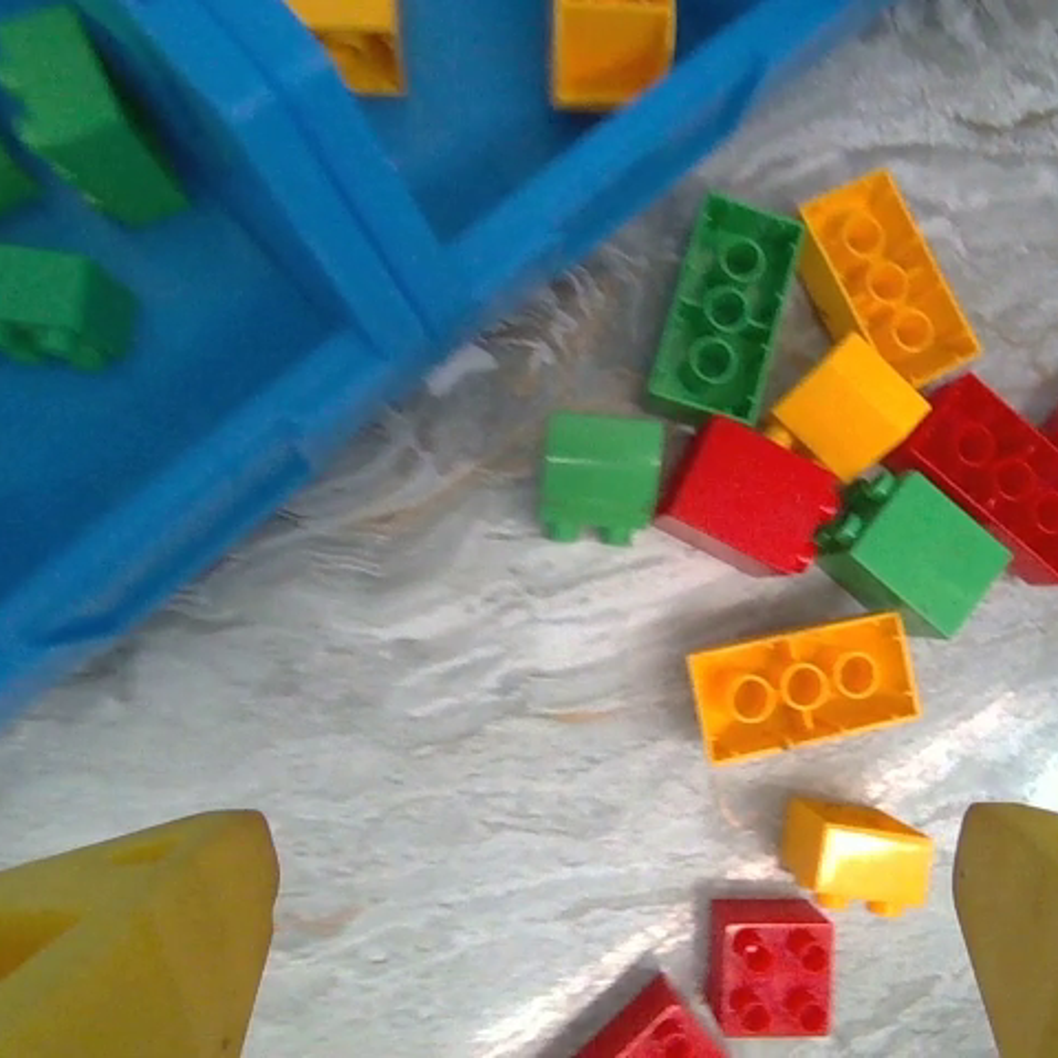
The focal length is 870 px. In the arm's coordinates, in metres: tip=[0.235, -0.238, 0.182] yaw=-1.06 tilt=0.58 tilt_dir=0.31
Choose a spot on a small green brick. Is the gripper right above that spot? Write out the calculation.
Small green brick: pixel (737, 270)
Spot straight below the gripper: (539, 715)
Offset right in the picture ~ 0.058 m
Offset up in the picture ~ 0.134 m
Picture right, in the arm's axes = (cos(yaw), sin(yaw)) = (cos(-1.06), sin(-1.06)) = (0.489, -0.872)
Picture up, in the arm's axes = (-sin(yaw), cos(yaw)) = (0.872, 0.489)
Move = offset right * picture right + offset up * picture up = 0.058 * (0.489, -0.872) + 0.134 * (0.872, 0.489) = (0.145, 0.015) m
Target = tip + move = (0.235, -0.238) + (0.145, 0.015) = (0.380, -0.223) m
Distance to move = sqrt(0.145**2 + 0.015**2) = 0.146 m
Lined up (within 0.02 m)? 0.146 >= 0.02, so no
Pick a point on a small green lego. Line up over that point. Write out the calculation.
Small green lego: pixel (600, 479)
Spot straight below the gripper: (539, 715)
Offset right in the picture ~ 0.014 m
Offset up in the picture ~ 0.066 m
Picture right, in the arm's axes = (cos(yaw), sin(yaw)) = (cos(-1.06), sin(-1.06)) = (0.489, -0.872)
Picture up, in the arm's axes = (-sin(yaw), cos(yaw)) = (0.872, 0.489)
Move = offset right * picture right + offset up * picture up = 0.014 * (0.489, -0.872) + 0.066 * (0.872, 0.489) = (0.064, 0.020) m
Target = tip + move = (0.235, -0.238) + (0.064, 0.020) = (0.299, -0.218) m
Distance to move = sqrt(0.064**2 + 0.020**2) = 0.067 m
Lined up before the move (within 0.02 m)? 0.067 >= 0.02, so no
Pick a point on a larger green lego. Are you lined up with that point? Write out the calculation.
Larger green lego: pixel (76, 122)
Spot straight below the gripper: (539, 715)
Offset right in the picture ~ -0.115 m
Offset up in the picture ~ 0.146 m
Picture right, in the arm's axes = (cos(yaw), sin(yaw)) = (cos(-1.06), sin(-1.06)) = (0.489, -0.872)
Picture up, in the arm's axes = (-sin(yaw), cos(yaw)) = (0.872, 0.489)
Move = offset right * picture right + offset up * picture up = -0.115 * (0.489, -0.872) + 0.146 * (0.872, 0.489) = (0.071, 0.172) m
Target = tip + move = (0.235, -0.238) + (0.071, 0.172) = (0.306, -0.066) m
Distance to move = sqrt(0.071**2 + 0.172**2) = 0.186 m
Lined up (within 0.02 m)? 0.186 >= 0.02, so no
